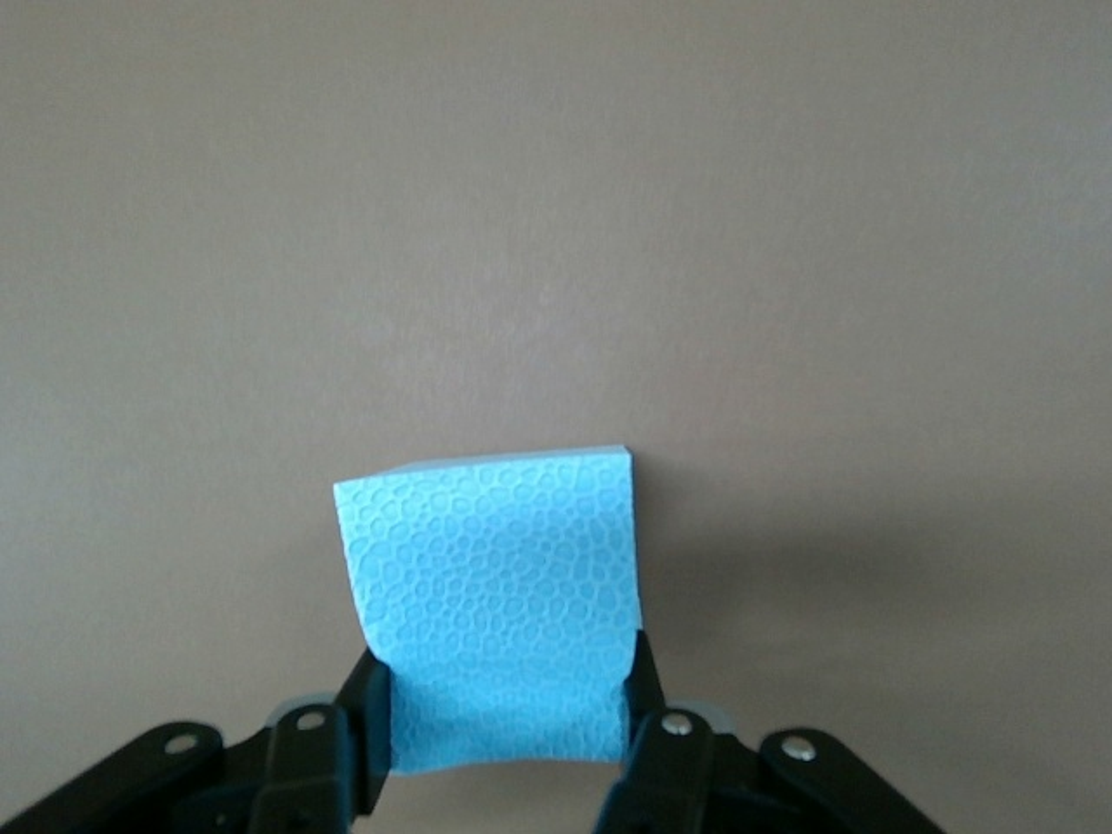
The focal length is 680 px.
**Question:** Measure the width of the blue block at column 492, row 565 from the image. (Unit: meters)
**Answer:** around 0.055 m

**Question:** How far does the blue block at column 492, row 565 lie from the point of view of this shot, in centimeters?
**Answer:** around 13.2 cm

